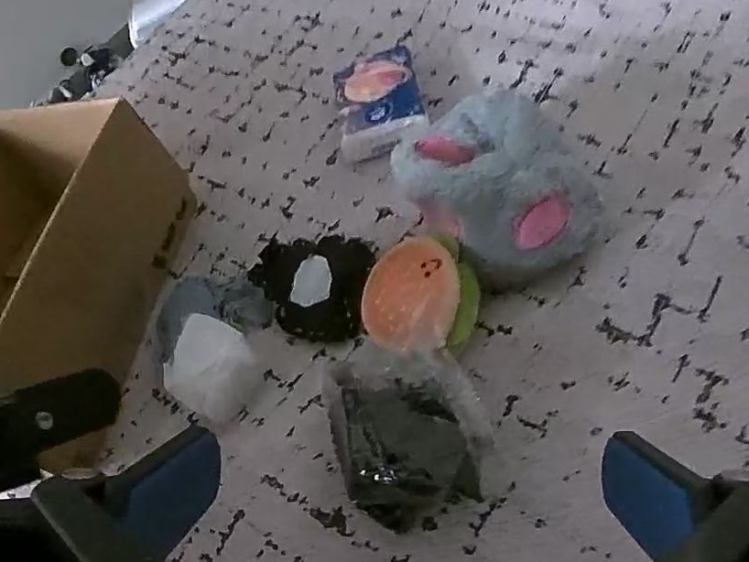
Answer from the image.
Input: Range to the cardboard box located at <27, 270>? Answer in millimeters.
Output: Close to 284 mm.
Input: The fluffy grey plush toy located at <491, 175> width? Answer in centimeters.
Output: 6.3 cm, roughly.
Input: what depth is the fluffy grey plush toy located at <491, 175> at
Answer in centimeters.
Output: The camera is 26.7 cm from the fluffy grey plush toy located at <491, 175>.
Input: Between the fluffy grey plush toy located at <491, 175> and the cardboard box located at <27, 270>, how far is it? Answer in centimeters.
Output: About 21.5 cm.
